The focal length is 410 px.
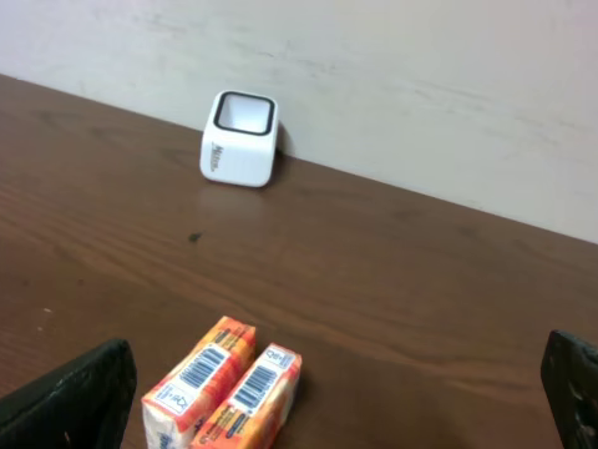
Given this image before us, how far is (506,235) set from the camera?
53.4cm

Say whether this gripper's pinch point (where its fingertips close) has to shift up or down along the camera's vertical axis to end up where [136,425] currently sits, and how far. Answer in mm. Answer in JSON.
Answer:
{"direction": "down", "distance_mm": 85}

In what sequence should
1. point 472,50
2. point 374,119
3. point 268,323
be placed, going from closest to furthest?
1. point 268,323
2. point 472,50
3. point 374,119

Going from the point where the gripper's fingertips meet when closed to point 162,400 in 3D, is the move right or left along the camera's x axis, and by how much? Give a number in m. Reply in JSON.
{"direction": "left", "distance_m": 0.075}

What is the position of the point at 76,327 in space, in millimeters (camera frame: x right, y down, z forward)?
(-158, 74, 302)

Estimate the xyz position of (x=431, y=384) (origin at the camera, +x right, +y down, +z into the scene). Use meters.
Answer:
(0.102, 0.123, 0.303)

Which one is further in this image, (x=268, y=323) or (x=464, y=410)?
(x=268, y=323)

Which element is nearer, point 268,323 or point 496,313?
point 268,323

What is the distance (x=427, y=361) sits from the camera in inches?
12.71

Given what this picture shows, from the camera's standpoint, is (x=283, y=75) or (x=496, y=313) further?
(x=283, y=75)

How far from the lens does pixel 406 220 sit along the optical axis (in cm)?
52.1

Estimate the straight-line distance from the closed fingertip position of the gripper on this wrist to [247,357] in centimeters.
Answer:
15.9

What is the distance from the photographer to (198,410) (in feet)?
0.68

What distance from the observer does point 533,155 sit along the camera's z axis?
0.53m

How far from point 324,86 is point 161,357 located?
42.3cm

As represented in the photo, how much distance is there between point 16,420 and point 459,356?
331mm

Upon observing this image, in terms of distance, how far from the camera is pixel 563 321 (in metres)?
0.39

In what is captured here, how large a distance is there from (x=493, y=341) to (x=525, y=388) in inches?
1.95

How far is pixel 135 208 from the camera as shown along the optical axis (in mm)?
441

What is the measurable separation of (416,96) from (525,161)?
0.18m

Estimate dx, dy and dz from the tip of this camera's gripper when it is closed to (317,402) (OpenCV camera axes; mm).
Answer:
(5, 87, 182)

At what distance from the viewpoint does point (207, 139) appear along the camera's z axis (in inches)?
19.47

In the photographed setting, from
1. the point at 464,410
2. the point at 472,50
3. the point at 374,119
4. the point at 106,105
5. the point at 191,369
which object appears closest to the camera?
the point at 191,369

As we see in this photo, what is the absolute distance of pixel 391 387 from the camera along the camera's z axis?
296mm

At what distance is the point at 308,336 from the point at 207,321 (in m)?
0.08

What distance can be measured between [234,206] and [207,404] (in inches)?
11.55

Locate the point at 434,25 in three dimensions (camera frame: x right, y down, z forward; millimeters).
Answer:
(172, -252, 497)
